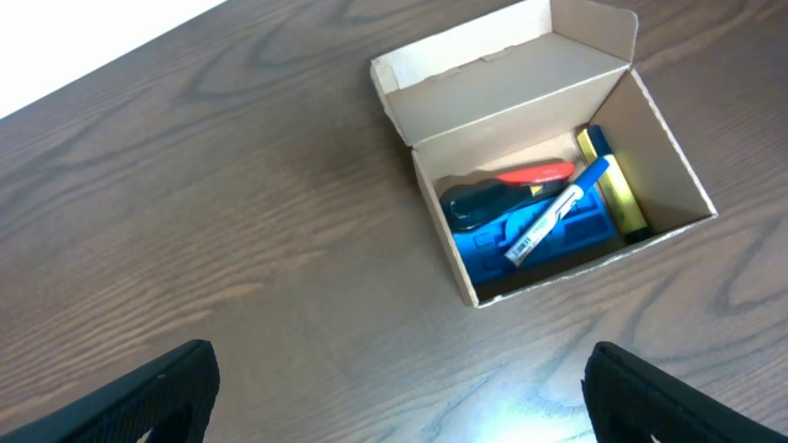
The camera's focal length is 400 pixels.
Want the blue case seen at (584, 228) farther from the image centre? Push it from which side, right or left?
Answer: Left
If the gripper moves left in the camera's view, relative to the blue marker seen at (575, 190) is it heading away from it or toward it?
Answer: Away from it
